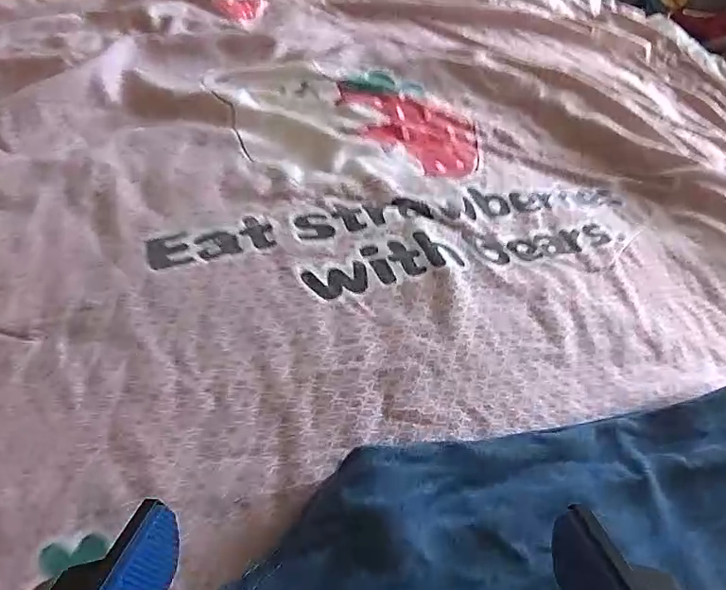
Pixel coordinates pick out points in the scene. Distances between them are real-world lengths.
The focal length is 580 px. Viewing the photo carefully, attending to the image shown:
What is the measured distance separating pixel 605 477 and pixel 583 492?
11 mm

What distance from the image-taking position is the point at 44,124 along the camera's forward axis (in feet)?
0.896

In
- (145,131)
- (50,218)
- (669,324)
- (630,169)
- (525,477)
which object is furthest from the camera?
(630,169)

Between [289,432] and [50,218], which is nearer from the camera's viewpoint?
[289,432]

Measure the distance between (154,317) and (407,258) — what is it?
107 millimetres

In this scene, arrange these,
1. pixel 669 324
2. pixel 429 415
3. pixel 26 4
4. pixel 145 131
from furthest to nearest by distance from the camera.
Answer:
pixel 26 4 → pixel 145 131 → pixel 669 324 → pixel 429 415

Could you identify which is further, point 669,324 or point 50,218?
point 669,324

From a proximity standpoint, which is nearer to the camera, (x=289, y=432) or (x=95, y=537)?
(x=95, y=537)

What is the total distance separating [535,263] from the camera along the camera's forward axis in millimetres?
266

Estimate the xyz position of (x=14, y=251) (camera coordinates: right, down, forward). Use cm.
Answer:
(-14.7, -2.2, 21.4)

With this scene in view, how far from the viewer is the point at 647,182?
0.347m

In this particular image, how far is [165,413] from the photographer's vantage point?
7.14 inches

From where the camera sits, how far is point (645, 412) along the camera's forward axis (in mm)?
196

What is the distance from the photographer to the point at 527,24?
0.520 metres

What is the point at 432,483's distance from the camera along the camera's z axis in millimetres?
158

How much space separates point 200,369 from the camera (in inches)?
7.65

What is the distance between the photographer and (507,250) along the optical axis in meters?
0.269

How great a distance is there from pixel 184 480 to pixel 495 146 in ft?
0.868

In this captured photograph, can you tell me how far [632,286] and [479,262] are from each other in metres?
0.085

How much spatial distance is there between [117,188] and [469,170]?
0.600 feet

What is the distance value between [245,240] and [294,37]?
0.713 feet

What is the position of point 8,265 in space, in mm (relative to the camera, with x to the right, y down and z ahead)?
(-146, -16, 209)

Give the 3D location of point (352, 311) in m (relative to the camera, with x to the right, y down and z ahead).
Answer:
(-0.004, 0.006, 0.223)
